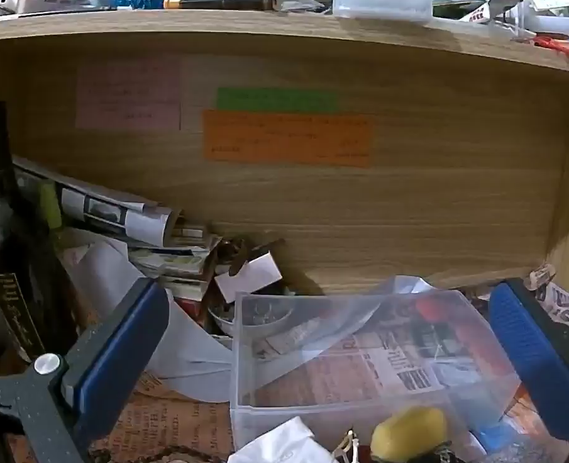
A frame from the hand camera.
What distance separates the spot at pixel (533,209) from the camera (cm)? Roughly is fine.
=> 51
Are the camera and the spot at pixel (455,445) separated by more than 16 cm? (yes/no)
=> Yes.
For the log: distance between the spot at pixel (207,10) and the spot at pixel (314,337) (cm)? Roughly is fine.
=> 36
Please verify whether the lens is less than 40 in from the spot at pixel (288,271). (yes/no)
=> Yes.
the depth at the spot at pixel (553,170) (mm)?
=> 483
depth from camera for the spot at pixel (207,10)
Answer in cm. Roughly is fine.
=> 21
